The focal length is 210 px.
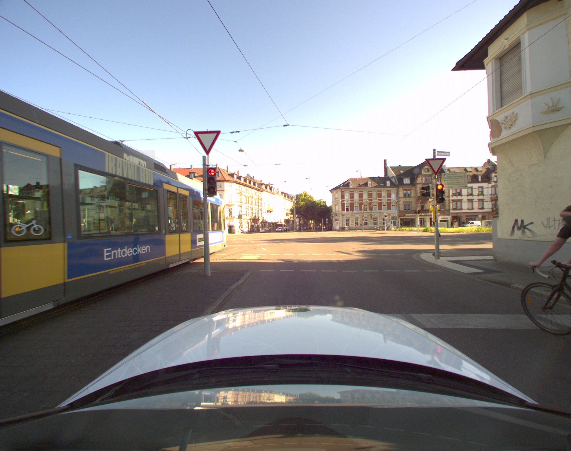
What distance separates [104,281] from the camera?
4.08 meters

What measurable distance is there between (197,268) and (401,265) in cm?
736

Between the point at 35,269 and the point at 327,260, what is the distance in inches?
312

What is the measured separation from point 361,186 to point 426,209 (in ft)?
57.1

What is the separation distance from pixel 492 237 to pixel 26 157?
472 inches

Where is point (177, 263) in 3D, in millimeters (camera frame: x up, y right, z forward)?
(-1201, -3462, 6611)

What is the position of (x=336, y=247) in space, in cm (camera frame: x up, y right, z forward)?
(-147, 309, 1389)

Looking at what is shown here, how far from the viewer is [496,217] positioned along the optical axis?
765cm

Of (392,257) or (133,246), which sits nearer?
(133,246)

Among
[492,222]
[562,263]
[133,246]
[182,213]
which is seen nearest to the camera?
[562,263]

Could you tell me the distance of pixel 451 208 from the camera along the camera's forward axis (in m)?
57.0

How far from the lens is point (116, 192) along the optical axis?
7.23 m

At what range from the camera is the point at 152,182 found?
5.58 meters

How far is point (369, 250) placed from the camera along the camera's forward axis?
39.3 feet

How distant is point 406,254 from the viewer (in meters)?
10.5

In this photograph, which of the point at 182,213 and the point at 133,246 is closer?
the point at 133,246

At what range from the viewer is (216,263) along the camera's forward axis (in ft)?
27.4

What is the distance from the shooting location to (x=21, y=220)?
117 inches

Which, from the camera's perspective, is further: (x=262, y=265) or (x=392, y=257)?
(x=392, y=257)

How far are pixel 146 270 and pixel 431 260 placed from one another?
9969mm

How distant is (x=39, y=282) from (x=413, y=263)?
9.71 meters

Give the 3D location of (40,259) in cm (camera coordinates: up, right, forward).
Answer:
(-50, -354, 304)

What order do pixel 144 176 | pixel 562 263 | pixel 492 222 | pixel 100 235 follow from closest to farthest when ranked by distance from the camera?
pixel 562 263, pixel 100 235, pixel 144 176, pixel 492 222
